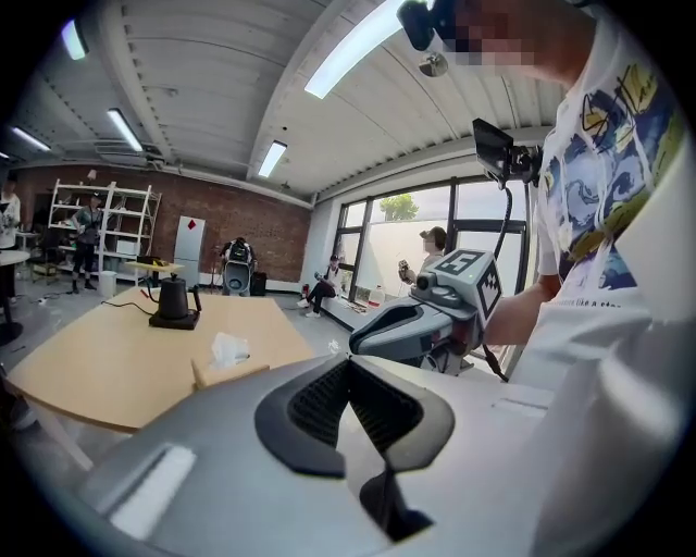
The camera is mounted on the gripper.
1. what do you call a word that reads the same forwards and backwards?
a palindrome
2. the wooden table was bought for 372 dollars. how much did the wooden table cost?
372 dollars
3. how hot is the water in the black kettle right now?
can't tell from a photo
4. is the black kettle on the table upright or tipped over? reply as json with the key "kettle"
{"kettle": "upright"}
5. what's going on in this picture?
a fisheye view of a workshop-like room with a brick wall, where a person stands close by with a gripper device near a wooden table, and several other people are in the background.
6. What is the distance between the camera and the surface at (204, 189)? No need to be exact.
2.8 m
